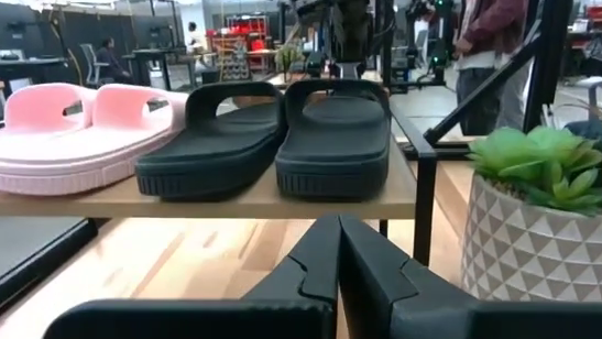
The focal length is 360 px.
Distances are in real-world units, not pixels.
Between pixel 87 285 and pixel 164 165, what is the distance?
0.276 m

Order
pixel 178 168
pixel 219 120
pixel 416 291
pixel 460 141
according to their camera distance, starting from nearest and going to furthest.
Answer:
pixel 416 291
pixel 178 168
pixel 219 120
pixel 460 141

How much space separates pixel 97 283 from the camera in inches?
15.93

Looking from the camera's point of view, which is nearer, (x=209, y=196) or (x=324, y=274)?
(x=324, y=274)

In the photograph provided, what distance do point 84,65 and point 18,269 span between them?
463.1 cm

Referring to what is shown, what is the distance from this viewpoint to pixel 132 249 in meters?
0.466

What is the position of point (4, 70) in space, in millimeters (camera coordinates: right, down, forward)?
(-3058, -1019, 3727)

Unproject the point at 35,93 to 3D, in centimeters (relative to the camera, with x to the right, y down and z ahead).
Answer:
(-26.2, -7.6, 35.6)

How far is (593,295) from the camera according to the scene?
0.839ft

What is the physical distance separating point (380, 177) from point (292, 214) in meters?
0.061

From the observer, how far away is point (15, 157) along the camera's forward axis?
23.7 centimetres

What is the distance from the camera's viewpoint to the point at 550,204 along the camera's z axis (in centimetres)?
25.7

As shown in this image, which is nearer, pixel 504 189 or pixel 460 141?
pixel 504 189

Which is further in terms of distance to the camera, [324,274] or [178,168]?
[178,168]

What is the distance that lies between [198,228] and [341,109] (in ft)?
0.935

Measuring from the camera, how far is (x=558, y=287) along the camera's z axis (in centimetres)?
26.0

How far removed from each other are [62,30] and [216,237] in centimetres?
466.6

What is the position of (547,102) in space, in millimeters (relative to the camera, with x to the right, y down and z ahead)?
(474, -128, 665)

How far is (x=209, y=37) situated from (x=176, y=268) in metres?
4.719

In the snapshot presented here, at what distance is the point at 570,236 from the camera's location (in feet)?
0.801

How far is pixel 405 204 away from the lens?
21.8 centimetres

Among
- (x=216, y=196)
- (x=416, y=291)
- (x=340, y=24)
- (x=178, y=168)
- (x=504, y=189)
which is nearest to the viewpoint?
(x=416, y=291)

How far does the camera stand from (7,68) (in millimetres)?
3740
